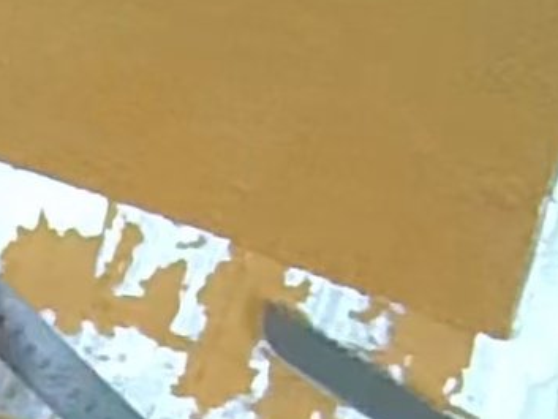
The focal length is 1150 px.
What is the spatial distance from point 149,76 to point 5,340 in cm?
14.5

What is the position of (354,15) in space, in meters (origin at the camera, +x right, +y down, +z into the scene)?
(0.036, -0.092, 0.543)

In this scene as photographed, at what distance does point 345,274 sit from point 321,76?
0.094 meters

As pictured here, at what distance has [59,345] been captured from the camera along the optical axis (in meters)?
0.552

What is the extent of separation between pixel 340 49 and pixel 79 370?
19.7 cm

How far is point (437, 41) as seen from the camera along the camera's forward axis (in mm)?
540

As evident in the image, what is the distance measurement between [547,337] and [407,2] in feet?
0.562

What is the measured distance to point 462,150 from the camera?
541mm

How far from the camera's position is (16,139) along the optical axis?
545 millimetres

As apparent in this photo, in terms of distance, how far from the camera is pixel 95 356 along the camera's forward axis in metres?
0.555

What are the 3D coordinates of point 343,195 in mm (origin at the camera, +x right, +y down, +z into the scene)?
(30, -7, 547)

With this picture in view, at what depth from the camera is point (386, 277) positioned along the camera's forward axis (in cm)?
54.8

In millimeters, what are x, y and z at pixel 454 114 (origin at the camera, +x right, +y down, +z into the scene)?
(82, -45, 540)

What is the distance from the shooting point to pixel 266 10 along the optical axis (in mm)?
545

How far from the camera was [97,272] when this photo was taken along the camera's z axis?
55.3 cm

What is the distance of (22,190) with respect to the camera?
0.554 metres

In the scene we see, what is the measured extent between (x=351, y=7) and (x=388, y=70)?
35mm

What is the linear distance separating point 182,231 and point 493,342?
157mm
